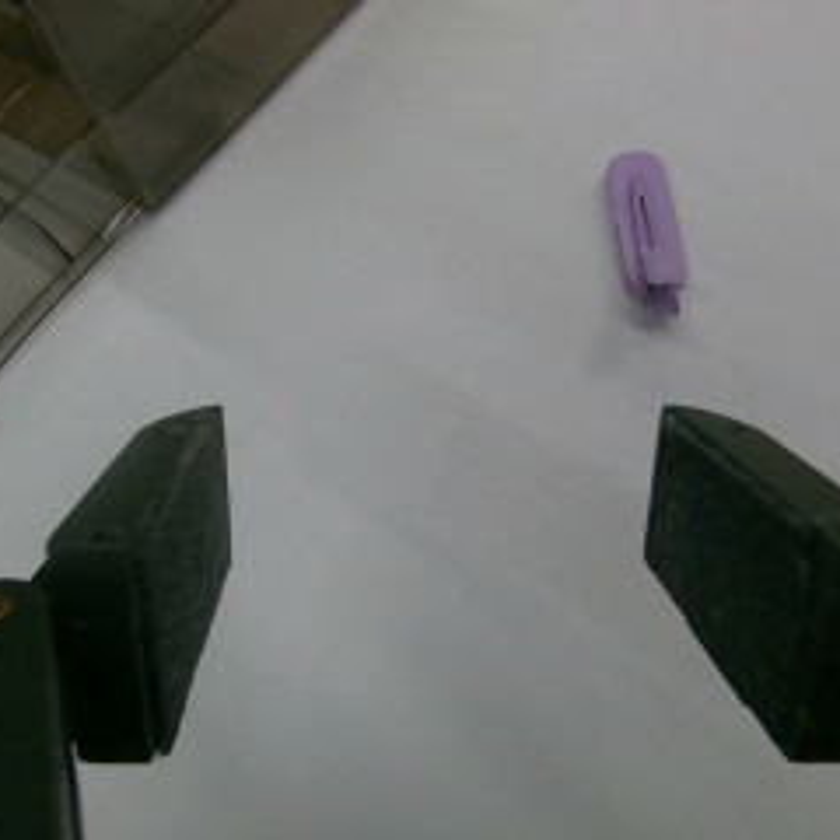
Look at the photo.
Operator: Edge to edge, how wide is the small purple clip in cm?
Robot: About 1.6 cm.
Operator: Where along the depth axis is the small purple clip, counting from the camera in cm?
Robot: About 18.8 cm.
